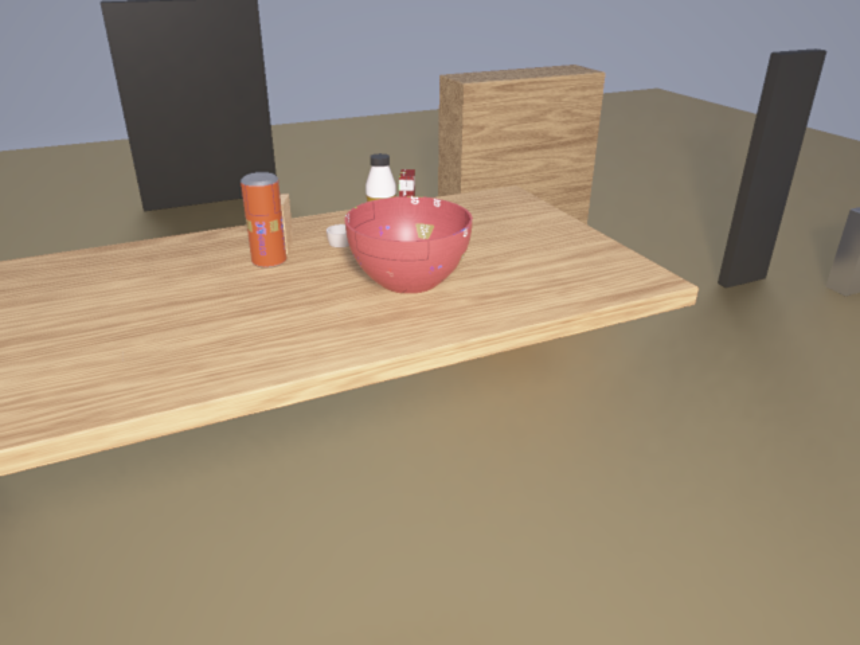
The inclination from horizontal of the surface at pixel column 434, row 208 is 85°.
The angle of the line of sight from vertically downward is 61°.
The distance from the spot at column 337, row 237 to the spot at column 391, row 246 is 23.7 cm.
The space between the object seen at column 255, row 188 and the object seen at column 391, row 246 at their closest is 11.0 cm.
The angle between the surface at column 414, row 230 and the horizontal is 66°.
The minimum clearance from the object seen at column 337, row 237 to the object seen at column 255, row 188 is 7.9 cm.
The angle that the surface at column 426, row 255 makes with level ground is 82°.
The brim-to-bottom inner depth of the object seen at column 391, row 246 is 9.1 cm.
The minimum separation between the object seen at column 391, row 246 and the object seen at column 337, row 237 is 8.4 cm.
